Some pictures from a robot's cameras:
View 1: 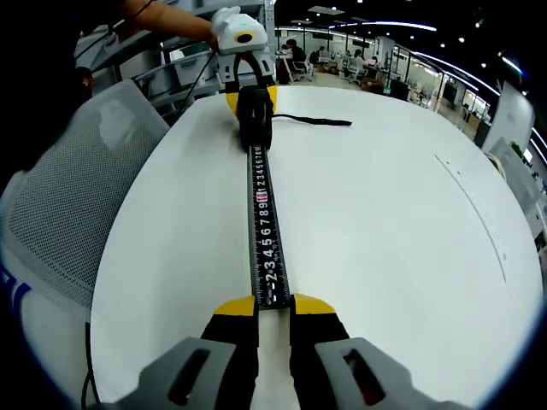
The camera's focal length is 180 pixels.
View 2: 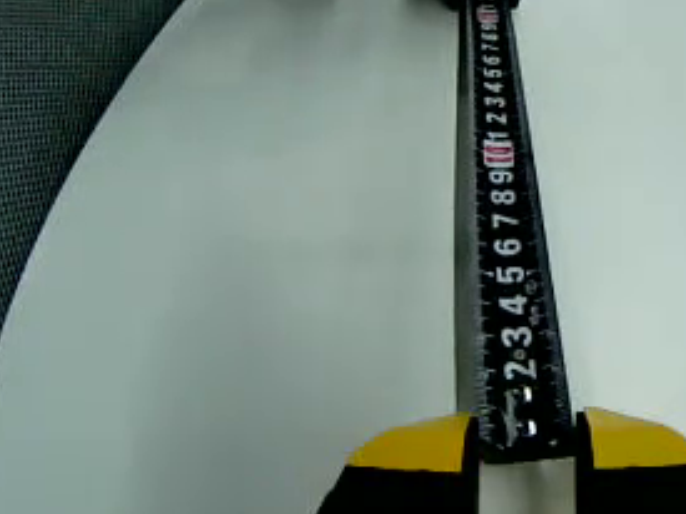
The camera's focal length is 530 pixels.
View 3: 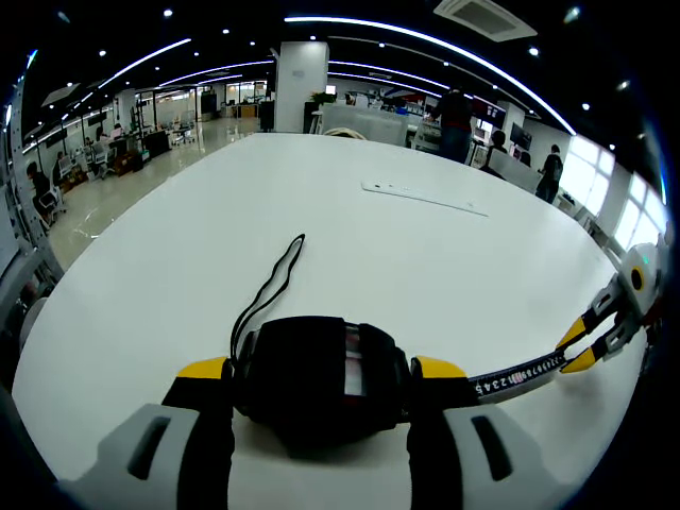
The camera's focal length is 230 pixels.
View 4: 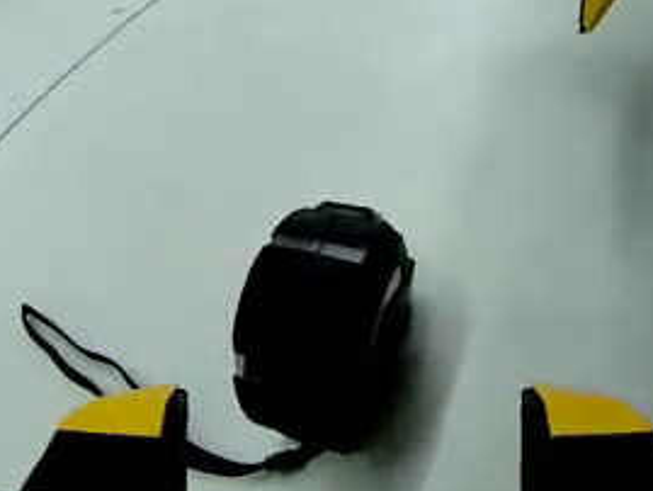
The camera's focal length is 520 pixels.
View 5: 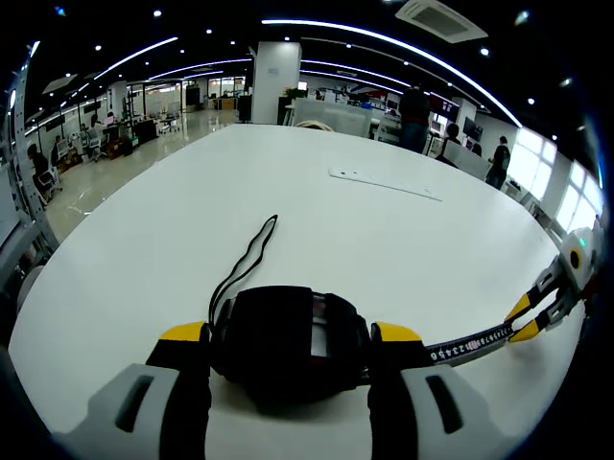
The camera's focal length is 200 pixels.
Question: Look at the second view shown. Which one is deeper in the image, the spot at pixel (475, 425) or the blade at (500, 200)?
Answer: The blade at (500, 200).

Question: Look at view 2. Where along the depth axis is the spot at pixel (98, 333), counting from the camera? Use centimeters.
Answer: Roughly 18.9 centimeters.

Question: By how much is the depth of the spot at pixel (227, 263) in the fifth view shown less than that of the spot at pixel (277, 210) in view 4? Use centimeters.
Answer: 8.8 centimeters.

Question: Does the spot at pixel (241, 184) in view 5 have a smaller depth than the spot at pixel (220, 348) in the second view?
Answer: No.

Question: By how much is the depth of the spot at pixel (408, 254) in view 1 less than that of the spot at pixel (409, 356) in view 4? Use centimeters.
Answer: 8.2 centimeters.

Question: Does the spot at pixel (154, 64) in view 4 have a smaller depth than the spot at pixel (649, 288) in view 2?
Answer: No.

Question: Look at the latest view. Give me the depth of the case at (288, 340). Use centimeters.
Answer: Roughly 7.0 centimeters.

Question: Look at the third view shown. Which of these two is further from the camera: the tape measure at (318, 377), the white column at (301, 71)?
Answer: The white column.

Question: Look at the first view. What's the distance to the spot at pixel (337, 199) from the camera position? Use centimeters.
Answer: Roughly 18.4 centimeters.

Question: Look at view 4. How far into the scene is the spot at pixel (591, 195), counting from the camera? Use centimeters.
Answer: Roughly 25.7 centimeters.

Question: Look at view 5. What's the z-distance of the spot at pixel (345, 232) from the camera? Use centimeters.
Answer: Roughly 25.8 centimeters.

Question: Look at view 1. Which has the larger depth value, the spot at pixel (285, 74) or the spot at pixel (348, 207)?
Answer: The spot at pixel (285, 74).

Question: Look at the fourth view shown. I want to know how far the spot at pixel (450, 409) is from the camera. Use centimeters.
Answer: Roughly 20.3 centimeters.

